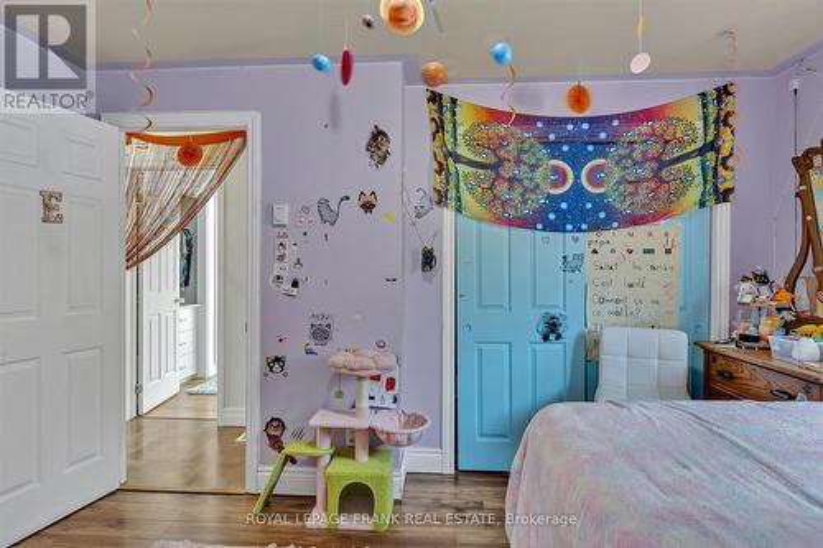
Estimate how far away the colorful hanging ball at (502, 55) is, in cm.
160.8
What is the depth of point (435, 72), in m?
1.898
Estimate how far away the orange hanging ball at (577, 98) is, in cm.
226.4
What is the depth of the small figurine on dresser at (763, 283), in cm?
275.4
